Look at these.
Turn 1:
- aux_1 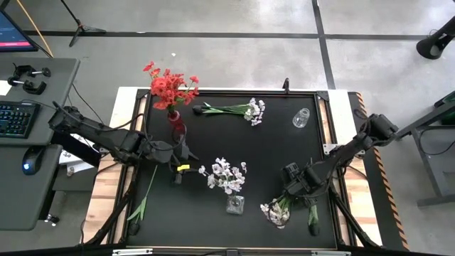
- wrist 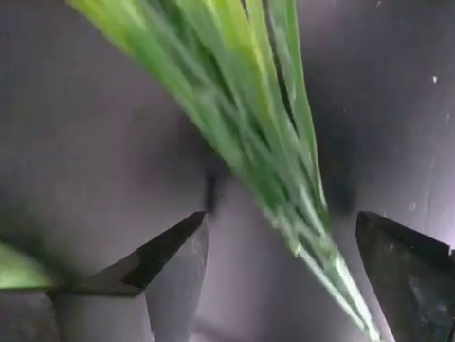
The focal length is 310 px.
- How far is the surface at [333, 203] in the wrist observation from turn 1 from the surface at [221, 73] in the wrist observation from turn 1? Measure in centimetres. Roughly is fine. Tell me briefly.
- Around 6 cm, point to point.
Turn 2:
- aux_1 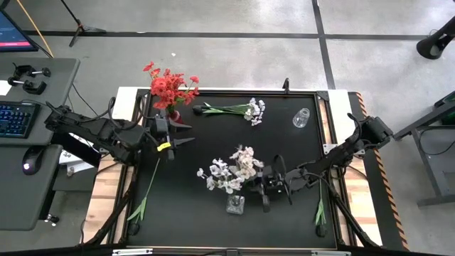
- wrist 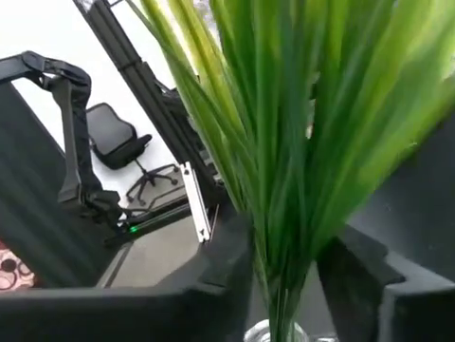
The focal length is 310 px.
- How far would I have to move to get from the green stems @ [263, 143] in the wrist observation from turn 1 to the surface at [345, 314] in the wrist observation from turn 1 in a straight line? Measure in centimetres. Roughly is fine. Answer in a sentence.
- The distance is about 8 cm.
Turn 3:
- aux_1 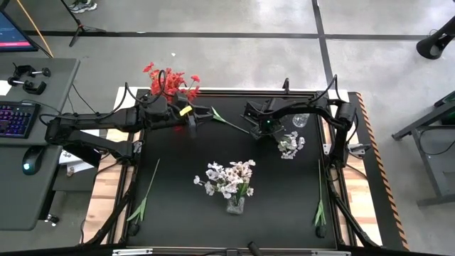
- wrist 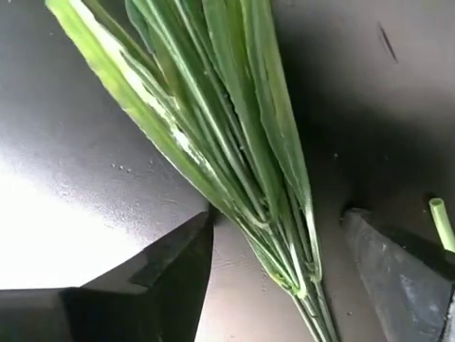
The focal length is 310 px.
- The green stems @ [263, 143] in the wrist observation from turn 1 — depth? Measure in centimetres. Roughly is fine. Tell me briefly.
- Roughly 9 cm.
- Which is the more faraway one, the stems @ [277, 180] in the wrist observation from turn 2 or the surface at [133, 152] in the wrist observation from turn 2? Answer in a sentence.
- I'd go with the surface at [133, 152] in the wrist observation from turn 2.
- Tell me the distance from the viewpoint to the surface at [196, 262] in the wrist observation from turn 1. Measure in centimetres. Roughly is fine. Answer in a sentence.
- It's 9 cm away.
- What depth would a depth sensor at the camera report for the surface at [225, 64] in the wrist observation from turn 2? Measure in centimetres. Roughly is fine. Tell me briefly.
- 8 cm from the camera.
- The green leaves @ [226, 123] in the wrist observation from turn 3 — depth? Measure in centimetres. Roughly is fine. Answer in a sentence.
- The green leaves @ [226, 123] in the wrist observation from turn 3 sits about 9 cm away.
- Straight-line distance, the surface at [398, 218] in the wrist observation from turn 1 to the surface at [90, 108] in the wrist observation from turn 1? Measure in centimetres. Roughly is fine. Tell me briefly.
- About 11 cm apart.
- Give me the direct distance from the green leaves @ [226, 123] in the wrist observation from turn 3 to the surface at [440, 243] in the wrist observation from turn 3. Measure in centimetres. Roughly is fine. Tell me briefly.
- Best guess: 9 cm.
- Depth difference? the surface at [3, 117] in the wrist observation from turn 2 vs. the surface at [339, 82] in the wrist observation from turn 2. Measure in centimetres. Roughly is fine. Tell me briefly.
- 184 cm behind.
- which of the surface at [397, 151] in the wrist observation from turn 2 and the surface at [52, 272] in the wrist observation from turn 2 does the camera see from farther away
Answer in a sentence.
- The surface at [52, 272] in the wrist observation from turn 2, it's more distant.
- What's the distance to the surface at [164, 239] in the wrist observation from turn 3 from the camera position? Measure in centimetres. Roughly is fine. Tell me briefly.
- Somewhere near 8 cm.
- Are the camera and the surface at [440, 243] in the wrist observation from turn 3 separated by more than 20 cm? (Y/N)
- N
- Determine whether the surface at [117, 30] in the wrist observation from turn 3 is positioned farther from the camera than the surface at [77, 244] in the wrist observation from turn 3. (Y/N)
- N
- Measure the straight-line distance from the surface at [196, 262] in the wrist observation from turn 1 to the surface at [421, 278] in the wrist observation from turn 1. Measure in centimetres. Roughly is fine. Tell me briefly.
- ~6 cm
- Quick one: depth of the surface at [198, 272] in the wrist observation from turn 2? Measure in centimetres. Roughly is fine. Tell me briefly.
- Roughly 6 cm.
